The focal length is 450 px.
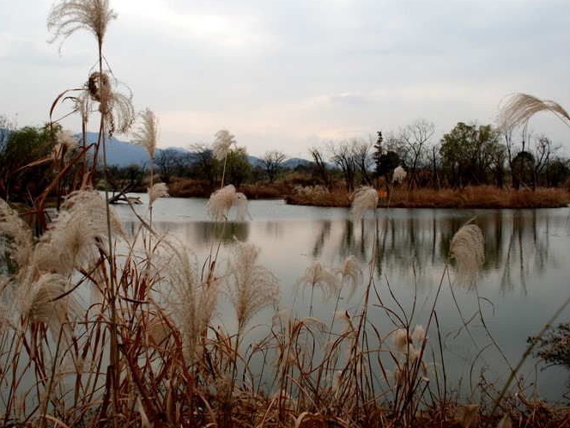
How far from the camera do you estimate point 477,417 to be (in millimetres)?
2022

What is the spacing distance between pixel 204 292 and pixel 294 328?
70 centimetres

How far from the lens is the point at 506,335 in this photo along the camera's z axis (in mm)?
3812

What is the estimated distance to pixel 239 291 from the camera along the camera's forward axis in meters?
1.36

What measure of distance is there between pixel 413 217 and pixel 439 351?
1187 cm

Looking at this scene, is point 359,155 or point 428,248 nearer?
point 428,248

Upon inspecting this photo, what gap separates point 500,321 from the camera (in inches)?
164

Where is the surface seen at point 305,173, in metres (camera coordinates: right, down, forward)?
(1.96, -4.07, 45.20)

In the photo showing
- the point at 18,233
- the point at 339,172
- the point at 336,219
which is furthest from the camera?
the point at 339,172

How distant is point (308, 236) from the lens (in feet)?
31.8

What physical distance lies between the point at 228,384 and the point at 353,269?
4.40ft

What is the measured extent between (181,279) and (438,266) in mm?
5889

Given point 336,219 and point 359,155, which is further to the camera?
point 359,155

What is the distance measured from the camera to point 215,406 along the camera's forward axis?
1675 millimetres

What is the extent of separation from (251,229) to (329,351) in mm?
8484

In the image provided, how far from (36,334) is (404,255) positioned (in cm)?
654

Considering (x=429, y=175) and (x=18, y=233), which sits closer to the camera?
(x=18, y=233)

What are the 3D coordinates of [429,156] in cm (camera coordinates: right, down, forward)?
(1111, -443, 3565)

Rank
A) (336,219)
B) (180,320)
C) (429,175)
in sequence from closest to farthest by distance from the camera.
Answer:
1. (180,320)
2. (336,219)
3. (429,175)

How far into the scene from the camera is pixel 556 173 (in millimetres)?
46105

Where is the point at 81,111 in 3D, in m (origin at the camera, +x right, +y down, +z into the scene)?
(-0.62, -0.31, 1.34)

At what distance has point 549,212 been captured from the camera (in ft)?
57.3

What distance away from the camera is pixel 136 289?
5.88 feet
